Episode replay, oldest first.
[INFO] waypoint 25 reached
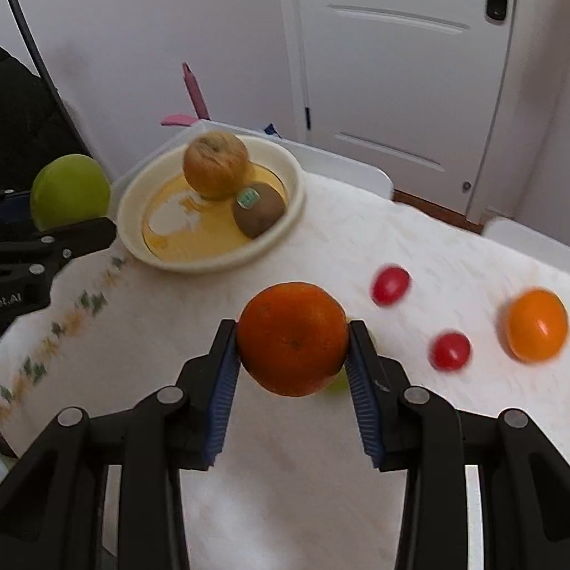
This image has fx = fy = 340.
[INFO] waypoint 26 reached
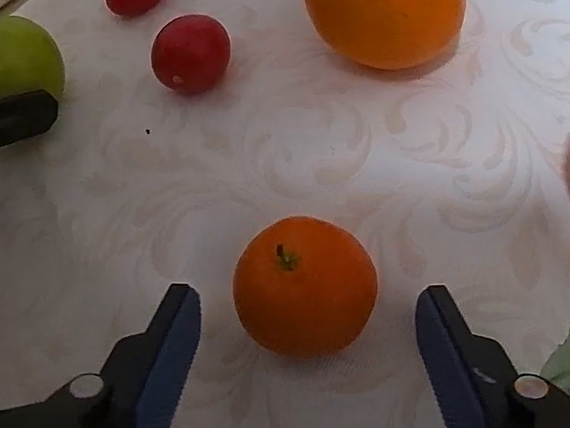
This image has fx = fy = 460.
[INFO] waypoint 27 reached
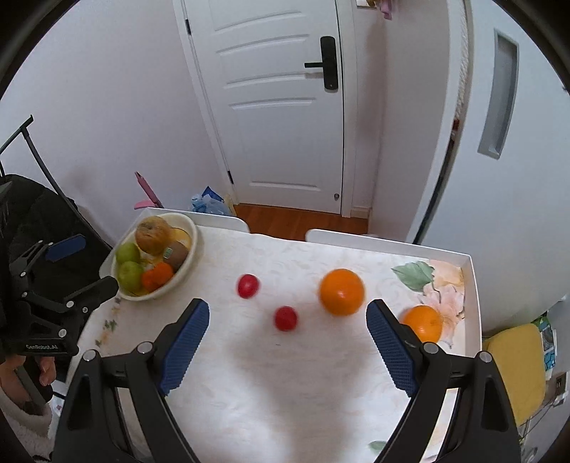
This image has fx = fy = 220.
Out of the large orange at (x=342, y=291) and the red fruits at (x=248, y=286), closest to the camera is the large orange.
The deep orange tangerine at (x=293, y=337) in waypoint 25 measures 3.5 cm across.
